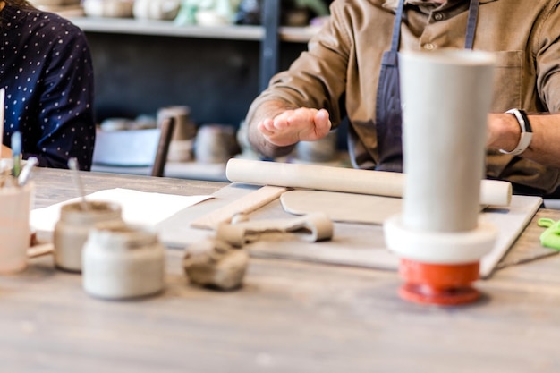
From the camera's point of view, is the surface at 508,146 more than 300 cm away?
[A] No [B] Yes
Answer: [A] No
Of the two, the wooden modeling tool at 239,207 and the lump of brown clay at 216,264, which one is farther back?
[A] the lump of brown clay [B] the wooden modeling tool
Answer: [B] the wooden modeling tool
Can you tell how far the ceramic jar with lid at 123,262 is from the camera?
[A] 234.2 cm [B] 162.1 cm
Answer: [B] 162.1 cm
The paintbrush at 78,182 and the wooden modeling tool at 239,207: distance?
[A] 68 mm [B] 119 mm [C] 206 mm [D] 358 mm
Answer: [D] 358 mm
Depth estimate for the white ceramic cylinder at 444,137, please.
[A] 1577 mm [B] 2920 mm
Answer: [A] 1577 mm
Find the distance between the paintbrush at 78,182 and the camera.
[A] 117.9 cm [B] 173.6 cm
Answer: [B] 173.6 cm
